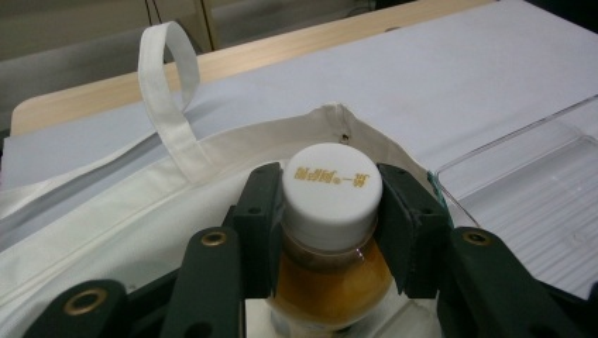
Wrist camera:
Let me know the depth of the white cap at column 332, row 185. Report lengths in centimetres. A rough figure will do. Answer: 9 cm
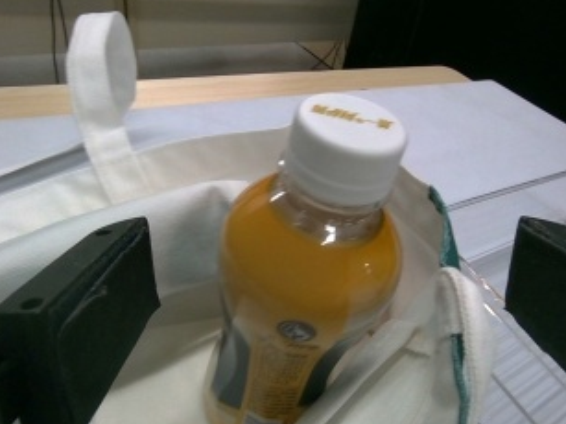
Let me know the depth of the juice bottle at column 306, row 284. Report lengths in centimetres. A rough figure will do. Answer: 11 cm
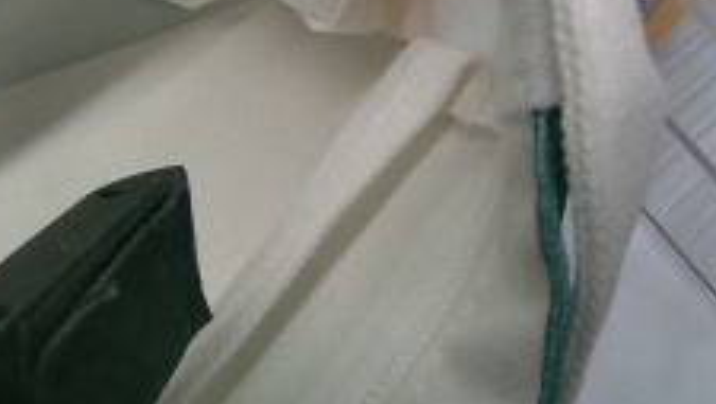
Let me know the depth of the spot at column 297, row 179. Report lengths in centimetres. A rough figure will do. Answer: 18 cm
